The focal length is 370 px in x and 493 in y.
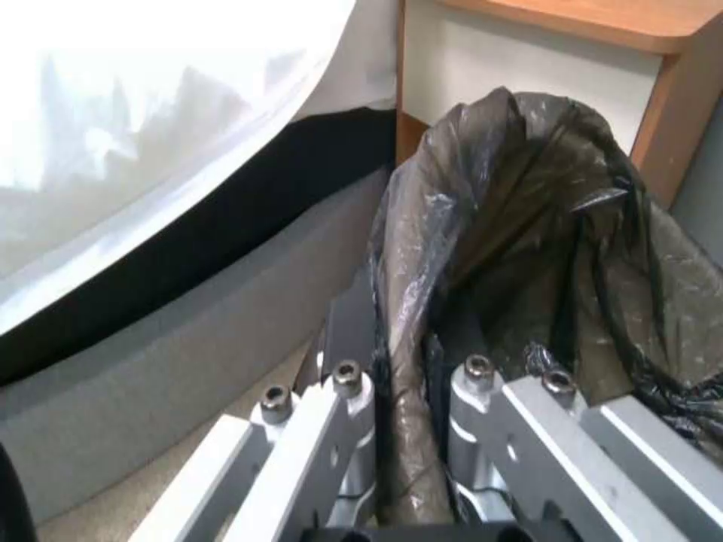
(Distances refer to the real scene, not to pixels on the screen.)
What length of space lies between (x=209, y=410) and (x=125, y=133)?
37.3cm

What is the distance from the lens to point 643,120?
36.6cm

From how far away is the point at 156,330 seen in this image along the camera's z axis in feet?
1.628

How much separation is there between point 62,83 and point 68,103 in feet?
0.041

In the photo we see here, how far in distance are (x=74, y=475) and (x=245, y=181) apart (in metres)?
0.377

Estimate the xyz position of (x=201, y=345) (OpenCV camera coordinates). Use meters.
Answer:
(-0.236, 0.079, 0.551)

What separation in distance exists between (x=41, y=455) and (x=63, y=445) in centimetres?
2.2

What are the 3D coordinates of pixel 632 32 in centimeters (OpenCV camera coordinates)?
(26.1, -17.4, 35.0)

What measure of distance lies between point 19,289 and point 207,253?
20.3 centimetres

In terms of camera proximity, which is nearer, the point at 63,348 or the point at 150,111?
the point at 150,111

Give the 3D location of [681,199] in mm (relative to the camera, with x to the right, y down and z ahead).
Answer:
(581, -103, 658)

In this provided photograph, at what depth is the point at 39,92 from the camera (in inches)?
12.50

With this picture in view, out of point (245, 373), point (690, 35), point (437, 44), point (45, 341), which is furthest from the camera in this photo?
point (245, 373)

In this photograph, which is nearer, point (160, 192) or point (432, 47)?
point (160, 192)

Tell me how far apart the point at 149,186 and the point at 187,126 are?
61 millimetres

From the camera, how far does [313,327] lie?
72.1 cm

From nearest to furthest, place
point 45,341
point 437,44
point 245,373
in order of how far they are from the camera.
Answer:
point 45,341 → point 437,44 → point 245,373

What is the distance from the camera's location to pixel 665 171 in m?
0.487

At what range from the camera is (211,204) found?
48.3 cm

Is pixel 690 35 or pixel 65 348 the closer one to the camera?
pixel 690 35

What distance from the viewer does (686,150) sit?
539 millimetres

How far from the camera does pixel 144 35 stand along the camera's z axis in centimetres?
35.2

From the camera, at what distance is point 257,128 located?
1.396 feet
